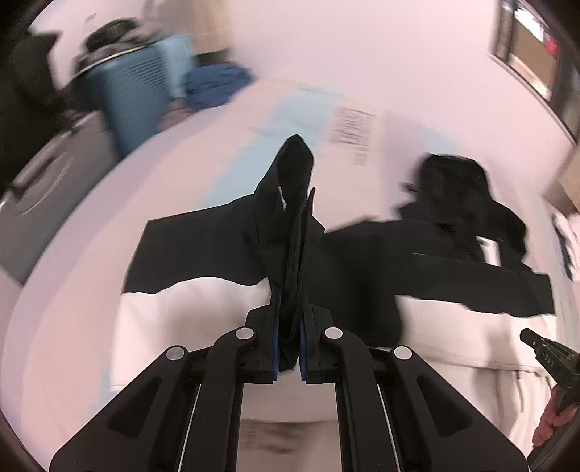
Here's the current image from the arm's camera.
I'm trying to figure out if pixel (424,104) or the blue suitcase near (138,98) is closer to the camera. Which?
Answer:
the blue suitcase near (138,98)
Pixel (367,283) is it farther from camera than pixel (210,89)?
Answer:
no
Pixel (179,132) or pixel (201,165), which one's closer?
Answer:
pixel (201,165)
Which of the two, pixel (293,286) or pixel (211,118), is further from the camera?
Answer:
pixel (211,118)
I'm wondering how far pixel (293,286) is from the blue suitcase near (138,98).
Answer:
62.7 centimeters
